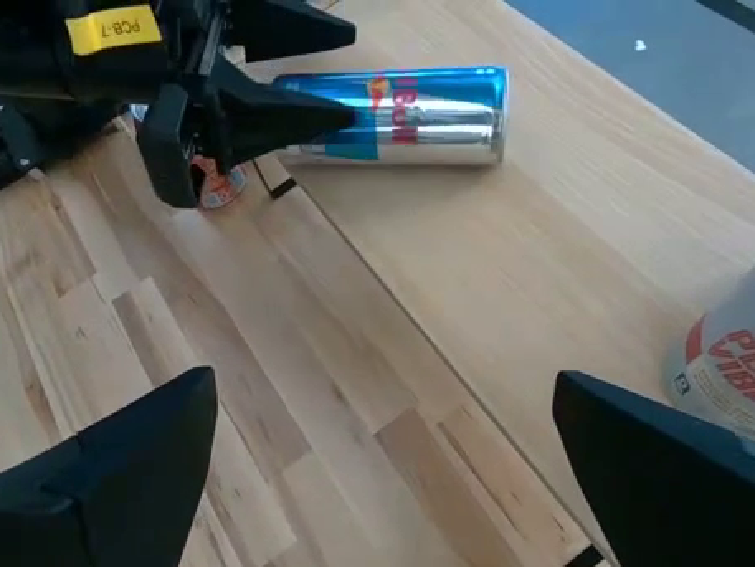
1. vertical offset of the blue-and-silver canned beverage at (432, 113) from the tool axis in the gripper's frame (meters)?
Up 0.047 meters.
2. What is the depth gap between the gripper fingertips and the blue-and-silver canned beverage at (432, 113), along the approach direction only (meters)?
0.207 meters.
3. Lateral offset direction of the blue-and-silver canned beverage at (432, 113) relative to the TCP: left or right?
Right.
